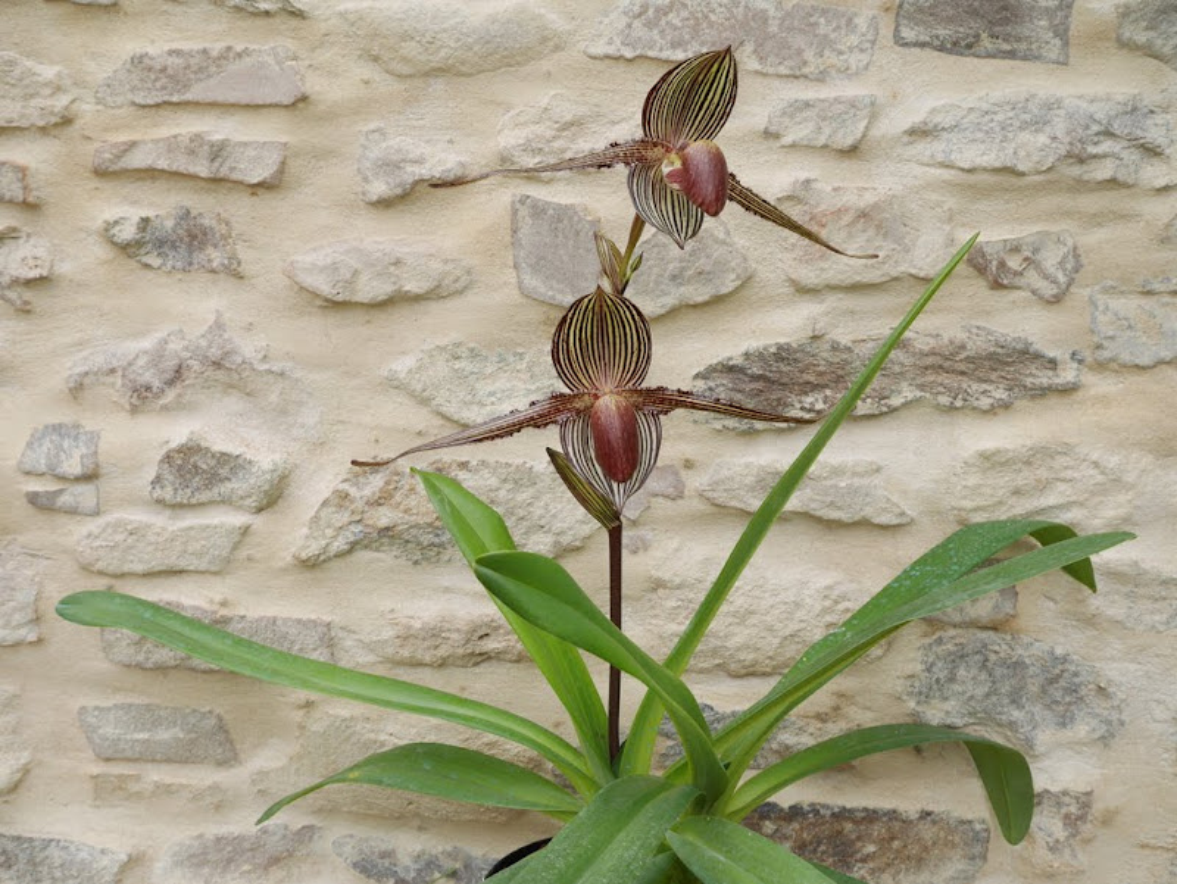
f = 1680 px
The longest visible dimension of the gray stone seen at (899, 380) is 25 cm.
The estimated length of the long striped petal seen at (505, 425) is 13 cm.
Of the long striped petal seen at (505, 425) and the gray stone seen at (899, 380), nearest the camera position is the long striped petal.
The distance separating the long strap-shaped leaf seen at (314, 675) and the gray stone seen at (899, 380) is roughly 42 cm.
The long strap-shaped leaf seen at (314, 675) has a depth from the camera of 96 cm.
